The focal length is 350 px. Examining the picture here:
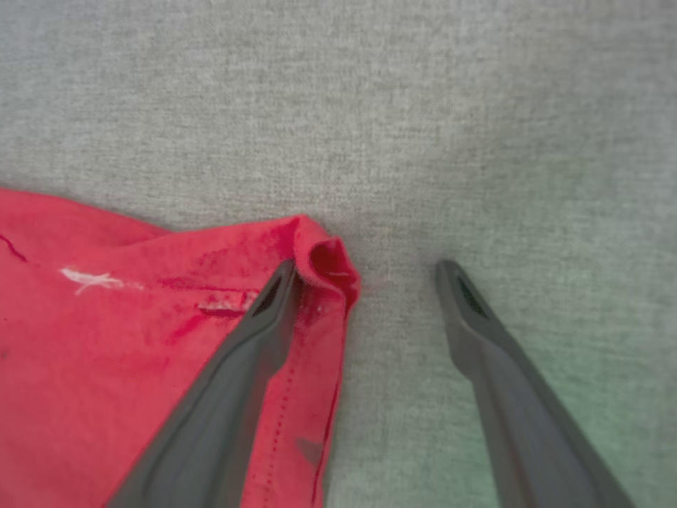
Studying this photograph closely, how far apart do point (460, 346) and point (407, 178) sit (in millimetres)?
44

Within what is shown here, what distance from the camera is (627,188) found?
0.08m

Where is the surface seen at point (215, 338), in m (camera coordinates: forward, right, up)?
(0.102, -0.035, -0.024)

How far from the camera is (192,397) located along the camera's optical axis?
2.60 inches

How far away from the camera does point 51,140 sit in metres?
0.12

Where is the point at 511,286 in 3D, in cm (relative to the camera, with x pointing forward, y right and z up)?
(8.4, 4.4, -0.8)

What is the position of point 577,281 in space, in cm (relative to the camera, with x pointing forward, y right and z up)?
(8.0, 5.9, -0.7)

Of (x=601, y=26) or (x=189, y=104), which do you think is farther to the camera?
(x=189, y=104)

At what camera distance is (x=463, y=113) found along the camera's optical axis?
3.34 inches

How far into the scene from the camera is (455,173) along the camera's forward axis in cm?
8.6

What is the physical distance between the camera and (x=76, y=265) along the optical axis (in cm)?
11.1

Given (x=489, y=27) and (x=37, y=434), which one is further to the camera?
(x=37, y=434)

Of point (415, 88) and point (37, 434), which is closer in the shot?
point (415, 88)

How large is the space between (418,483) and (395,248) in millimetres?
66

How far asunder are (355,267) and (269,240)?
25 millimetres

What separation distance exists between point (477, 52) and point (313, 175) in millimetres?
52

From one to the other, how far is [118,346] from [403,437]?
9.0cm

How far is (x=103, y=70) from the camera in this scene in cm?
11.1

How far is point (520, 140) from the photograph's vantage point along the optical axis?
0.08 meters

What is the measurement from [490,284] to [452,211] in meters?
0.02

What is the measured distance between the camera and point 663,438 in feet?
0.26
